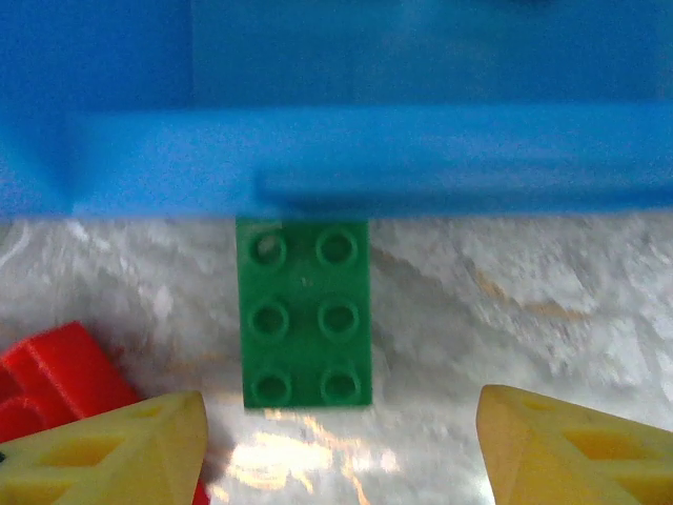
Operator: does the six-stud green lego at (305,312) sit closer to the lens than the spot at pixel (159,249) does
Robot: Yes
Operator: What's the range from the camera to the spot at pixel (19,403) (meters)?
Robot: 0.10 meters
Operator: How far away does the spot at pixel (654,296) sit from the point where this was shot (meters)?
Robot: 0.12 meters
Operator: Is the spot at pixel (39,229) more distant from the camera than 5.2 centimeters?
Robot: Yes
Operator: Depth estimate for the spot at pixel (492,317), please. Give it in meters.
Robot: 0.12 meters
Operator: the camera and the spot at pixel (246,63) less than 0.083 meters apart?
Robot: No
